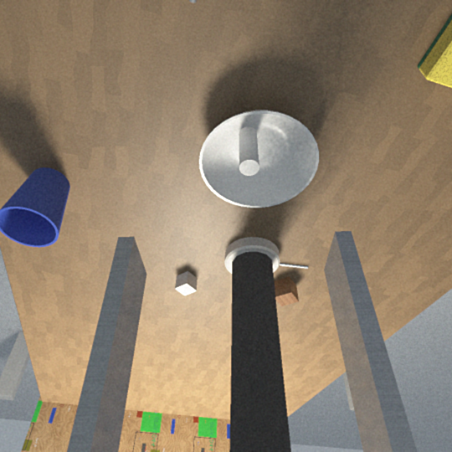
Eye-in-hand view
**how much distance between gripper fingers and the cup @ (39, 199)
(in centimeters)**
39.4 centimeters.

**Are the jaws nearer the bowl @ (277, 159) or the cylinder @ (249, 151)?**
The cylinder.

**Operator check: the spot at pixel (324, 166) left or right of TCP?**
Right.

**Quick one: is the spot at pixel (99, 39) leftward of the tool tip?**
Yep.

